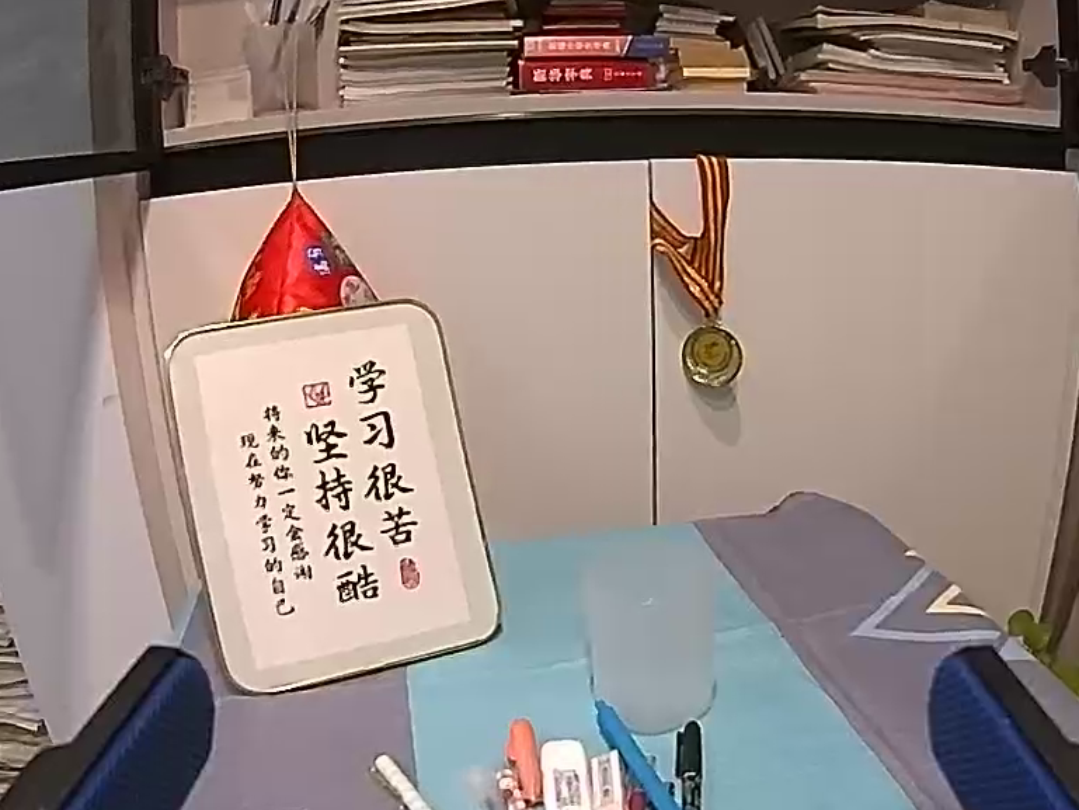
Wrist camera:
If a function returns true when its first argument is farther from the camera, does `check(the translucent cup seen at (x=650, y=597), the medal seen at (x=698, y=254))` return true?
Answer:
no
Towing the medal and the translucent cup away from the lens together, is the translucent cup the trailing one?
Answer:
yes
